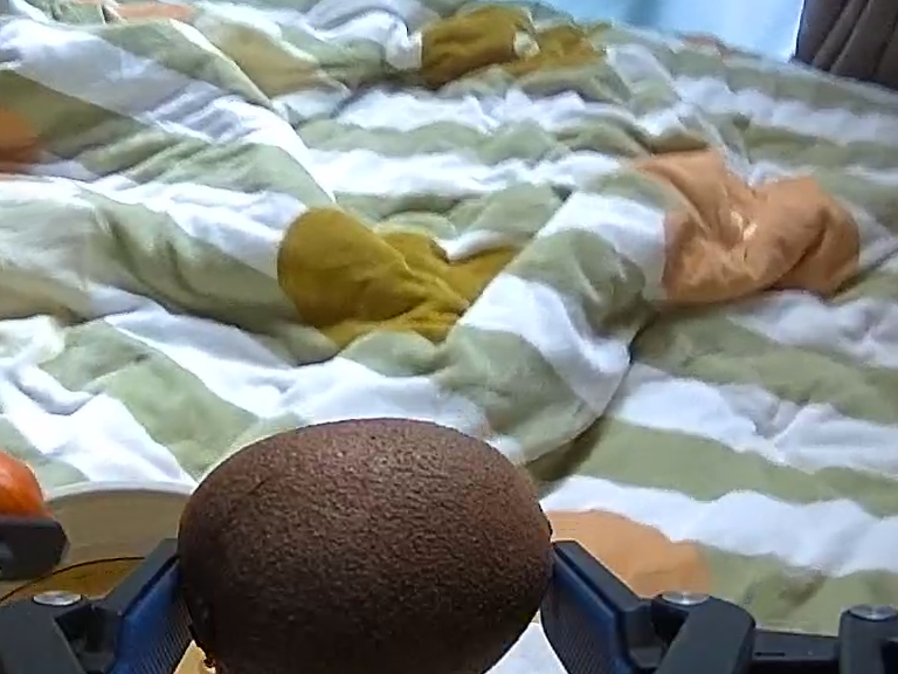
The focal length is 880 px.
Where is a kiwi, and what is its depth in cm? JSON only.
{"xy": [361, 568], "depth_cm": 10.9}
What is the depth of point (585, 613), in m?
0.107
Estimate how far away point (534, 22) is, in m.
1.052
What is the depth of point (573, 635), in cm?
11.1
